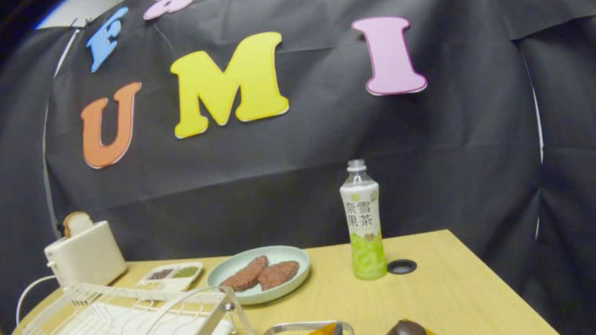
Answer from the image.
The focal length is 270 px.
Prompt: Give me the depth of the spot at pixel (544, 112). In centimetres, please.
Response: approx. 53.3 centimetres

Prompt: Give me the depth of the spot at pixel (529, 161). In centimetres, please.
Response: approx. 58.4 centimetres

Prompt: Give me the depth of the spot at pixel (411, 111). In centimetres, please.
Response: approx. 67.6 centimetres

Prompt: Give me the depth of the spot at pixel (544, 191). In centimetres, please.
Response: approx. 56.6 centimetres

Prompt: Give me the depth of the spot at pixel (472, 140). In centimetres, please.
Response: approx. 64.6 centimetres

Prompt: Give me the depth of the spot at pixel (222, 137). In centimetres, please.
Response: approx. 74.2 centimetres

